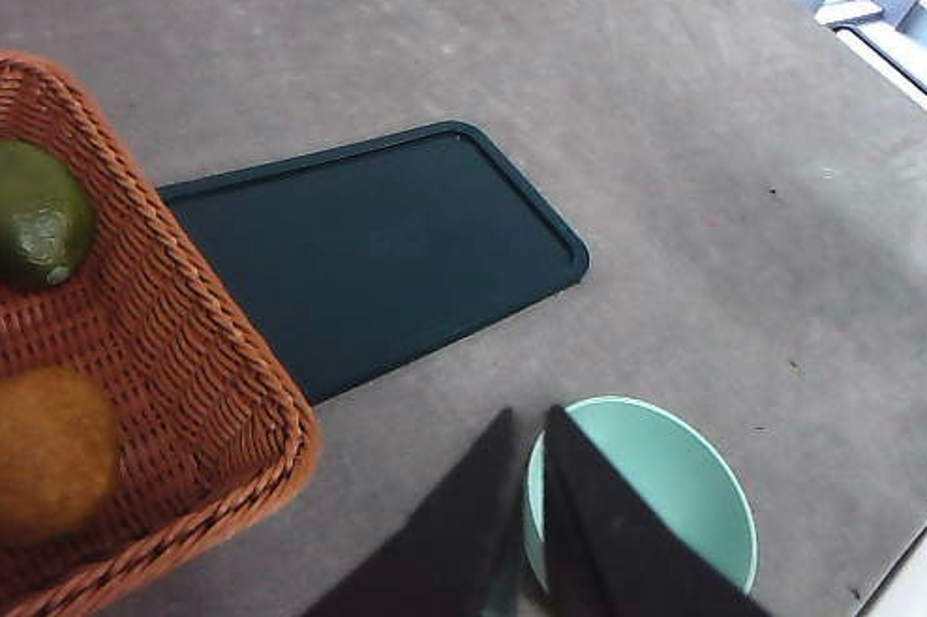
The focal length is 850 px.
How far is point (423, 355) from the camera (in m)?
0.489
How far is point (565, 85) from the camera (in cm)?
74.9
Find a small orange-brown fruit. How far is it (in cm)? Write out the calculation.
Position in the image: (34, 449)
Opposite edges: (41, 368), (41, 542)
Span in the image = 542 - 368 = 174 px
Real span ~ 6.9 cm
Depth = focal length * real span / span in the image = 850 * 6.9 / 174 = 33.7 cm
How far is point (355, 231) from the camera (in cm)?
53.3
